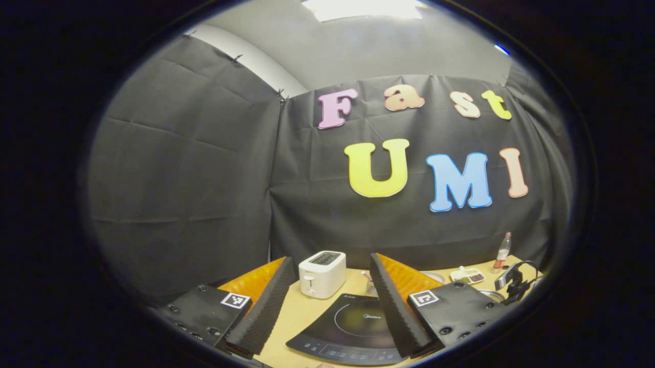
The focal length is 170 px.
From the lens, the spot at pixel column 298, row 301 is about 18.5 in away.
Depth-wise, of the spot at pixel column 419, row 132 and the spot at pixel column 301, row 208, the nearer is the spot at pixel column 419, row 132.
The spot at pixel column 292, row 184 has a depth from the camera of 40.5 in.
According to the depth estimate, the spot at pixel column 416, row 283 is 3.2 in from the camera.
